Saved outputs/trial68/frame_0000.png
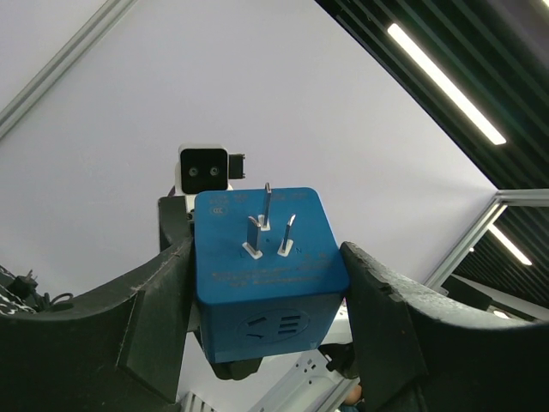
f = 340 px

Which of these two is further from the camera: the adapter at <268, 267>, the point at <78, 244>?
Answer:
The point at <78, 244> sits farther back.
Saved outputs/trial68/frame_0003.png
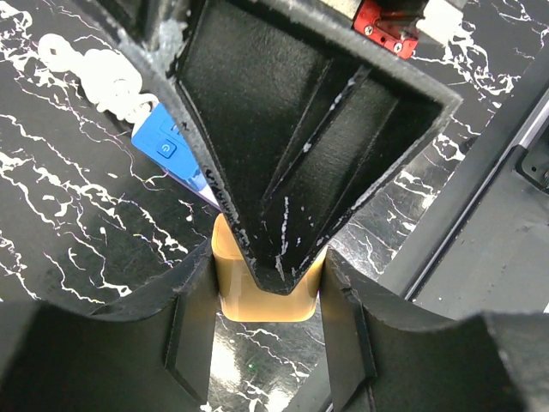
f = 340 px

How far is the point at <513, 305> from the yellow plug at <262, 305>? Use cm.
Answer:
I'd say 34.9 cm.
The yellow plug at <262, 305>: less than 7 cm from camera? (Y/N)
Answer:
N
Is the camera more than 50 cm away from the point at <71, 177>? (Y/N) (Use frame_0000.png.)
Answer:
Y
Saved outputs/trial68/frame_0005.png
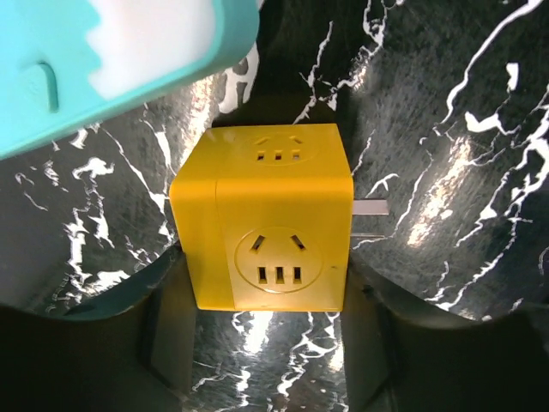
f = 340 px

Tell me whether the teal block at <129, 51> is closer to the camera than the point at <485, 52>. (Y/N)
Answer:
Y
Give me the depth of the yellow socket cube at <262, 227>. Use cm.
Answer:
11.1 cm, roughly.
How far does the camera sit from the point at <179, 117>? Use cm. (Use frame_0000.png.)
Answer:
I'd say 80.4 cm.
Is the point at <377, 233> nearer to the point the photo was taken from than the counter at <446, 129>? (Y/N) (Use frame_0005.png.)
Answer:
N
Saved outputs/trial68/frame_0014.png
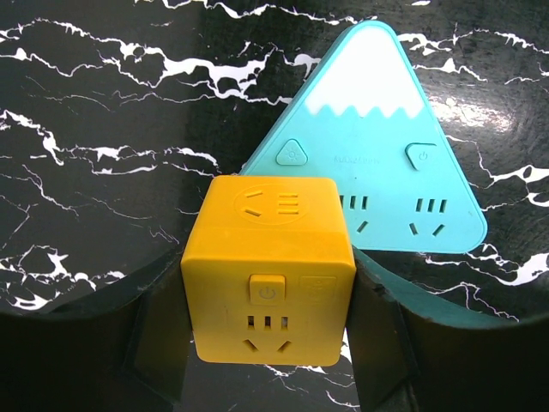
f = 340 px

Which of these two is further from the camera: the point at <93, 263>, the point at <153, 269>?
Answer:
The point at <93, 263> is the more distant one.
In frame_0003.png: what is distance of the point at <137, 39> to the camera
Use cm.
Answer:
About 6.1 cm.
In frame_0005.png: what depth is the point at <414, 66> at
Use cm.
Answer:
Somewhere near 13.6 cm.
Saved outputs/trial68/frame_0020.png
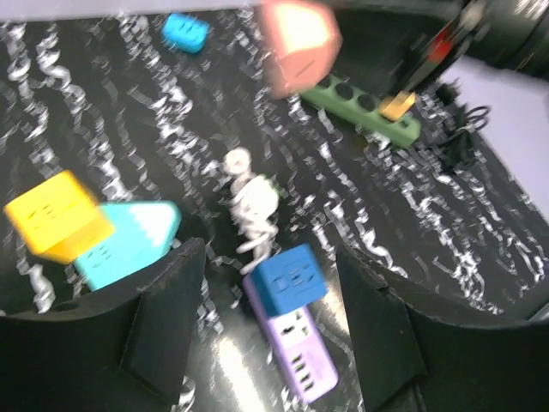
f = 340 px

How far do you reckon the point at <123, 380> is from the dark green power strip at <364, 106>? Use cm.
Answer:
The distance is about 59.0 cm.
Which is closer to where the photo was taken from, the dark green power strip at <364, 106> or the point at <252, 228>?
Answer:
the point at <252, 228>
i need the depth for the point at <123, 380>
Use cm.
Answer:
The point at <123, 380> sits about 7.1 cm away.
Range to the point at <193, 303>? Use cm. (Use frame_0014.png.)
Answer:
About 11.9 cm.
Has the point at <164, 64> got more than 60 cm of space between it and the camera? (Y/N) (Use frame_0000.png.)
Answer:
Y
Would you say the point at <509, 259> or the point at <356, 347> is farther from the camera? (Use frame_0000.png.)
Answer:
The farther one is the point at <509, 259>.
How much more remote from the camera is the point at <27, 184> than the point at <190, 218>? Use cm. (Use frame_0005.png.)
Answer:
The point at <27, 184> sits 6.4 cm further back.
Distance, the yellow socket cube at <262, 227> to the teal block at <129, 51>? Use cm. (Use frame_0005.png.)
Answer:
I get 6.6 cm.
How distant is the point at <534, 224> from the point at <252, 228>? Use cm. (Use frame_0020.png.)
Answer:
It's about 57.4 cm.
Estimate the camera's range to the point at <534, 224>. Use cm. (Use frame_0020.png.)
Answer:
Looks like 63.7 cm.
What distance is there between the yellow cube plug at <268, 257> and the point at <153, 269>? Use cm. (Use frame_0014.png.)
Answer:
roughly 3.7 cm
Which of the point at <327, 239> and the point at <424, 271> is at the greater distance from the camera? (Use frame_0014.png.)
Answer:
The point at <424, 271> is deeper.
